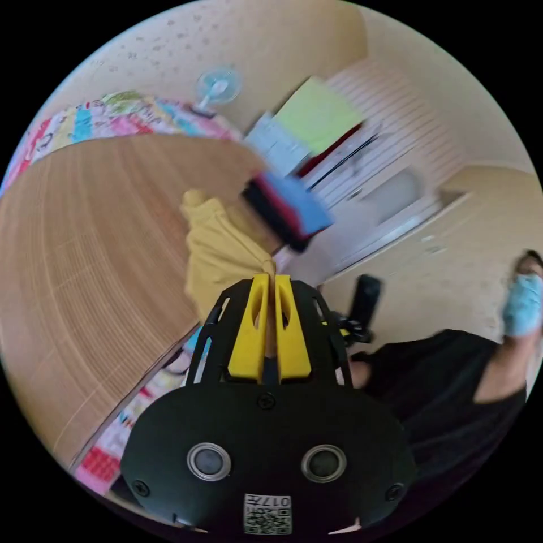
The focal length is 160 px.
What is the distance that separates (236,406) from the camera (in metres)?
0.04

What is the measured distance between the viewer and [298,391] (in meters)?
0.05

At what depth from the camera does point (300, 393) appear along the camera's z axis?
4.8 centimetres

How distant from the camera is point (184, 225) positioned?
291 mm

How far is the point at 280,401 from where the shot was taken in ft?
0.15

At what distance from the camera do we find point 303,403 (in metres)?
0.04

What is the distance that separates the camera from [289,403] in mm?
45

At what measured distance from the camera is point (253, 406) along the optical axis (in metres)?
0.04

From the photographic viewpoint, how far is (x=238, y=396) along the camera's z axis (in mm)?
47
